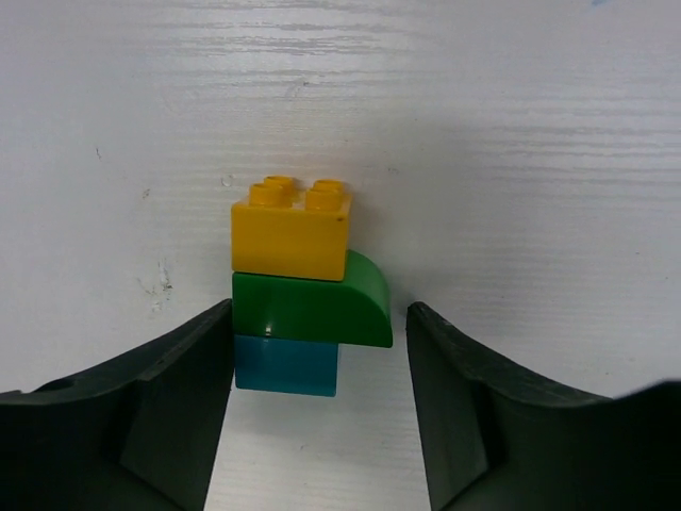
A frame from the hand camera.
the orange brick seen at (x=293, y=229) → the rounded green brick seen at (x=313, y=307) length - 2.3 cm
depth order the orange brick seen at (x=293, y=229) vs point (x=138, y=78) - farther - point (x=138, y=78)
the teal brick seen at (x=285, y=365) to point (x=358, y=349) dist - 3.9 cm
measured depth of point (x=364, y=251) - 14.3 cm
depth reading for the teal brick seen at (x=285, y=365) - 12.5 cm
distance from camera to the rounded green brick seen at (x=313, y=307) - 11.7 cm
